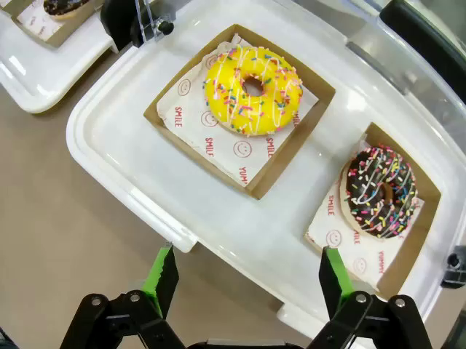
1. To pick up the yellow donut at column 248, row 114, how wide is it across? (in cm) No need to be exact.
9 cm
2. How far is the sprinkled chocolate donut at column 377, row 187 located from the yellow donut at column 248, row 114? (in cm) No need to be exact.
14 cm
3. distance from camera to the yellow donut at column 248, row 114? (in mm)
232 mm
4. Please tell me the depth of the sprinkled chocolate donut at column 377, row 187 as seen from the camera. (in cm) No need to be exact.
23 cm
